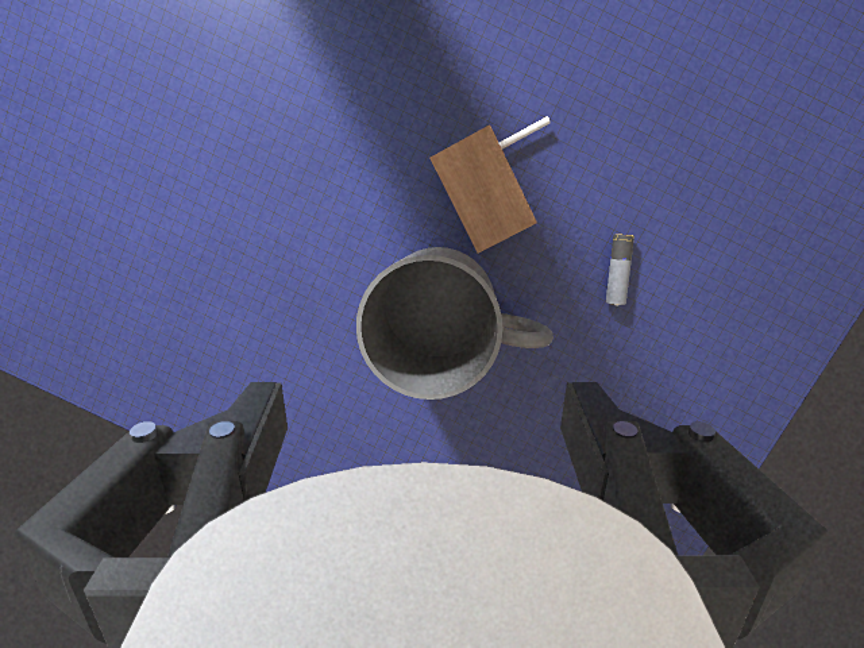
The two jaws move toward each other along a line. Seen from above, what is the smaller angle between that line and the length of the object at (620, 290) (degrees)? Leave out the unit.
87

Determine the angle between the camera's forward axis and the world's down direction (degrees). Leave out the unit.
11

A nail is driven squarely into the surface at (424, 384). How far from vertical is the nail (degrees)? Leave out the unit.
90

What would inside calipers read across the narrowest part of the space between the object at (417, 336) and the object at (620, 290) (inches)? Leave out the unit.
2.3

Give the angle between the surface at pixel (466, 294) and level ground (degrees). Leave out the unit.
0

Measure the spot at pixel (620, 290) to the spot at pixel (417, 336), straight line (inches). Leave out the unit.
6.0

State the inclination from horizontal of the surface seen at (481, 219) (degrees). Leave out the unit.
0

